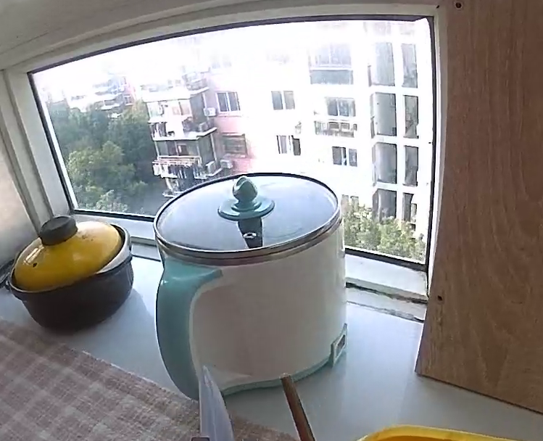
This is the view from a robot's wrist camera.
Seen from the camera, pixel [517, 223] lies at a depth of 31.7 cm.
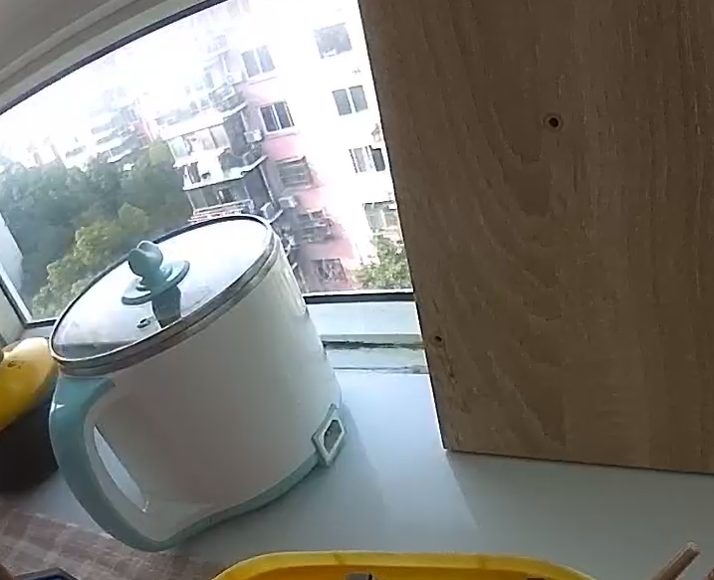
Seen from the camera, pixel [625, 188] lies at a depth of 27.3 cm.
